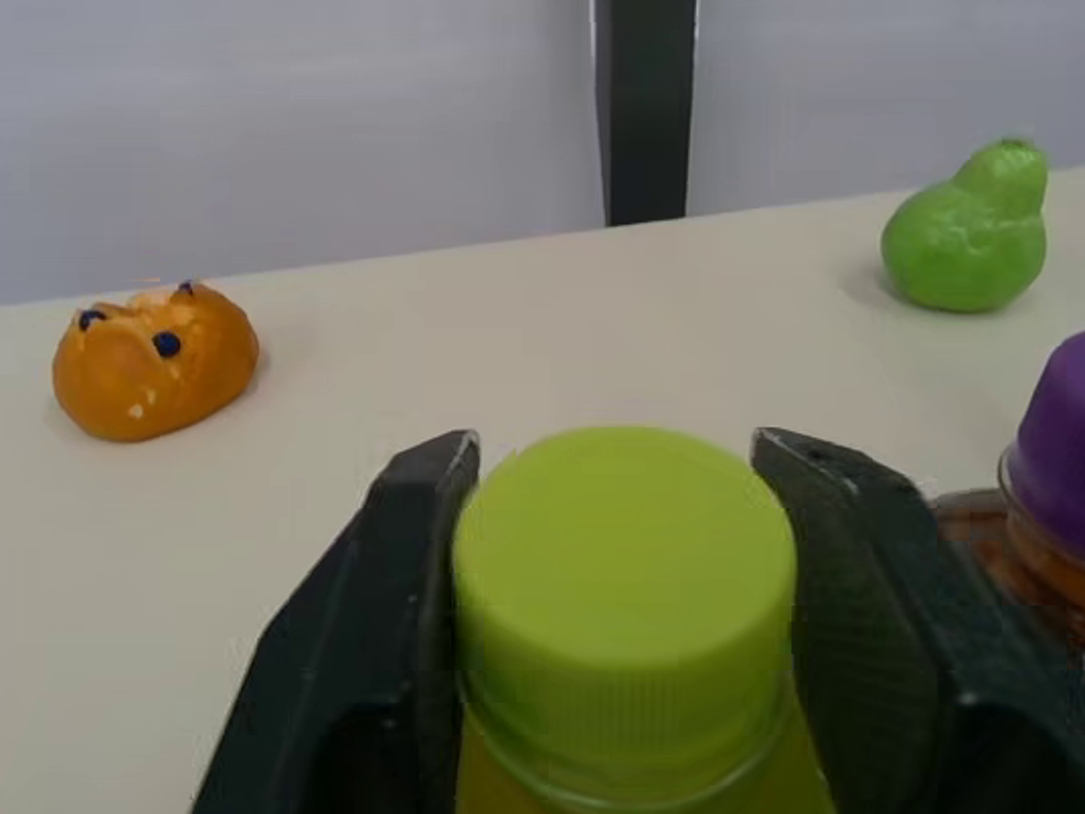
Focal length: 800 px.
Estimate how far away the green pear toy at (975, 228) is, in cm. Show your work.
True size ≈ 6.7 cm
Opposite edges: (945, 182), (1019, 294)
Apparent size = √((1019 - 945)² + (294 - 182)²) = 134 px
Depth = focal length · true size / apparent size = 800 · 6.7 / 134 = 40.0 cm
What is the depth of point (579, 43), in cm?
61.6
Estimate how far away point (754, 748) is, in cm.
7.2
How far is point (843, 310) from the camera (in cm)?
41.6
